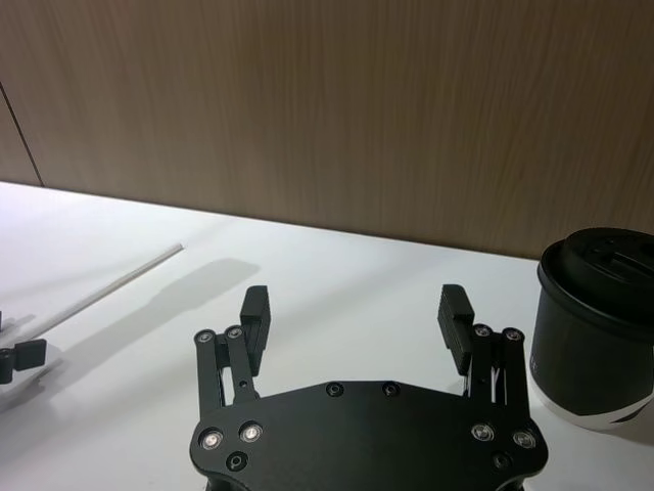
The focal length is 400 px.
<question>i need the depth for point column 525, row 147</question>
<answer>around 13.8 in</answer>
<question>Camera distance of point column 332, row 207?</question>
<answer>around 17.4 in</answer>
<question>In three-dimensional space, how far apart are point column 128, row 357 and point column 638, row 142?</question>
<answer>around 17.3 in</answer>
